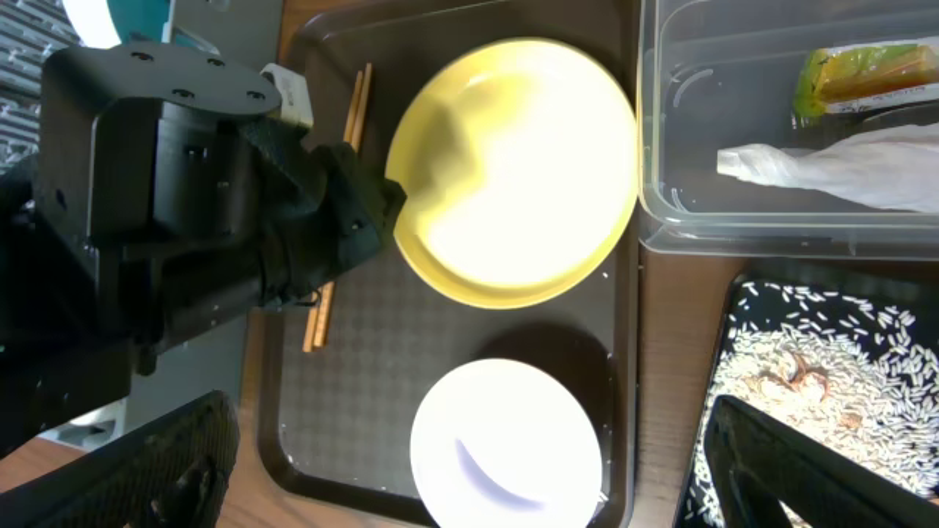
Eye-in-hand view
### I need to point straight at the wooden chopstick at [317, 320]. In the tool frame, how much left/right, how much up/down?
12.3 centimetres to the left, 13.4 centimetres down.

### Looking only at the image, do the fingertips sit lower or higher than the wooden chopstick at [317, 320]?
Lower.

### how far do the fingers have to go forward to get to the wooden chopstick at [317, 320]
26.2 centimetres.

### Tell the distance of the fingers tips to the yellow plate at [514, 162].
27.6 centimetres.

